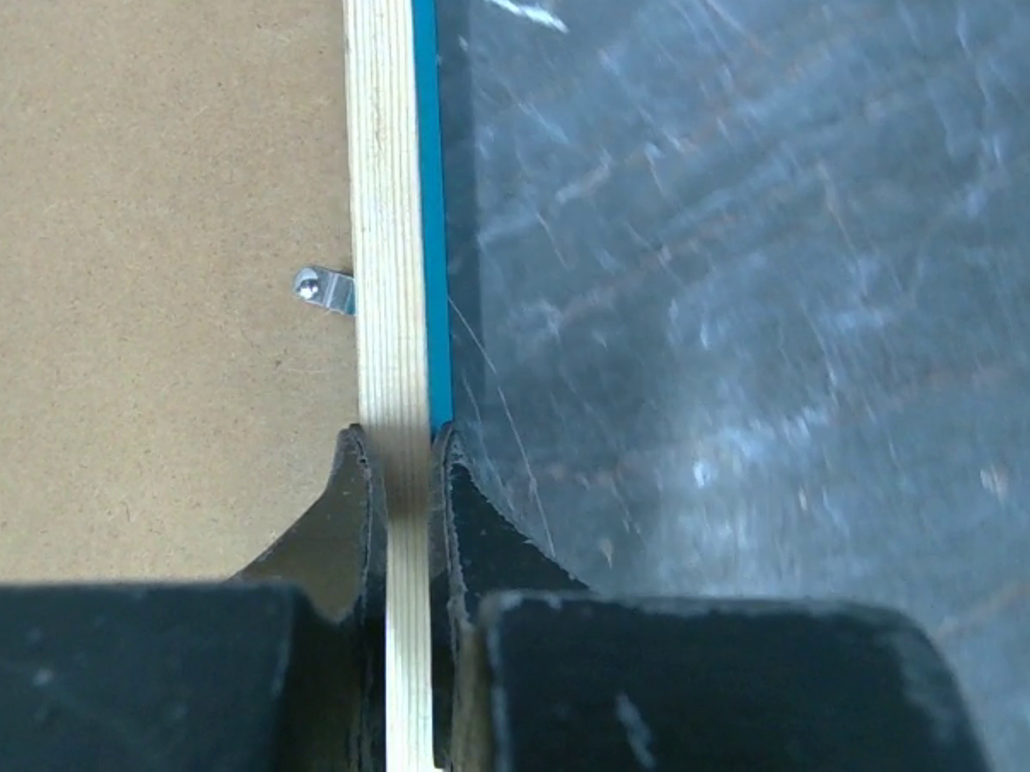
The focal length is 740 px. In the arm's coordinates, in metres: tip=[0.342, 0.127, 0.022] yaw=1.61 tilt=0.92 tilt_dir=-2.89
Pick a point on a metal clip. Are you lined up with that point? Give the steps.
Metal clip: pixel (321, 286)
Where the gripper would land if lowered straight down: (427, 442)
Gap right in the picture ≈ -0.023 m
Gap up in the picture ≈ 0.034 m
Picture right, in the arm's axes = (cos(yaw), sin(yaw)) = (cos(1.61), sin(1.61)) = (-0.039, 0.999)
Picture up, in the arm's axes = (-sin(yaw), cos(yaw)) = (-0.999, -0.039)
Move = gap right · picture right + gap up · picture up = -0.023 · (-0.039, 0.999) + 0.034 · (-0.999, -0.039) = (-0.033, -0.024) m
Goal = tip + move = (0.342, 0.127) + (-0.033, -0.024) = (0.309, 0.103) m
Distance to move = √((-0.033)² + (-0.024)²) = 0.041 m
Lined up (within 0.02 m)? 0.041 ≥ 0.02, so no
